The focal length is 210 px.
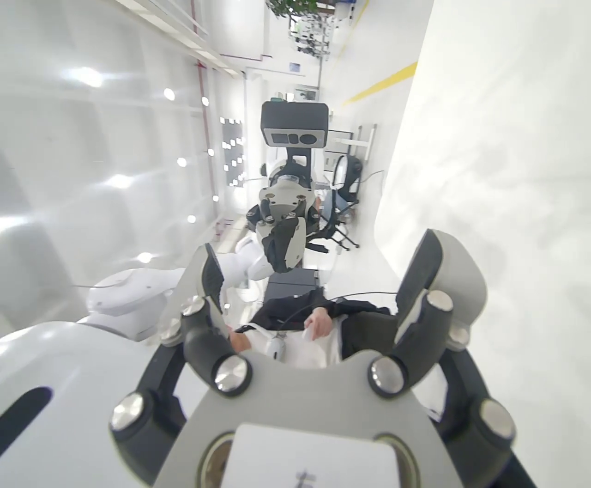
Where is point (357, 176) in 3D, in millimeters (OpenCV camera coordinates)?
(635, -746, 2984)

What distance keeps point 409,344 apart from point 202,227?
6750 millimetres

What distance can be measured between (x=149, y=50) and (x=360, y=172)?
4.896 meters

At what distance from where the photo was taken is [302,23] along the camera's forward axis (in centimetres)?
452.0

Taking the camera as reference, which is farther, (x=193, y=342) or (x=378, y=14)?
(x=378, y=14)

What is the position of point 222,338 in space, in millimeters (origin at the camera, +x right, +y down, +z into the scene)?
(-31, 38, 70)

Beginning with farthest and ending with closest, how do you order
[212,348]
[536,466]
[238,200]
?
1. [238,200]
2. [536,466]
3. [212,348]

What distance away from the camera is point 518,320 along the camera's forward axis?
0.665ft

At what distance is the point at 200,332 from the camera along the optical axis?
70 millimetres

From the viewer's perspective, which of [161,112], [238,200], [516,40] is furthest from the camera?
[238,200]

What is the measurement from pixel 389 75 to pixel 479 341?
282.4 centimetres

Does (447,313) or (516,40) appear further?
(516,40)

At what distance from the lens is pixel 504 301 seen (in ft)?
0.713

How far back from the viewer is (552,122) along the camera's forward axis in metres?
0.191

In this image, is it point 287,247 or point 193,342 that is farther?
point 287,247

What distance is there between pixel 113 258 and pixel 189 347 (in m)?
5.242

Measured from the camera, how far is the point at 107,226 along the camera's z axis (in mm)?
3663

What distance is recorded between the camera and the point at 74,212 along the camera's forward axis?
3.203 metres

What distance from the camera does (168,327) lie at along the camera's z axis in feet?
0.252

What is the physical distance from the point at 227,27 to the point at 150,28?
2046 mm

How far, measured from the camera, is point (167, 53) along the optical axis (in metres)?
4.464

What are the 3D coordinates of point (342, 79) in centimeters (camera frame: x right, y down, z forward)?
(63.6, -321.1, 442.5)

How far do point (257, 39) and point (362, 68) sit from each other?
4.000 m
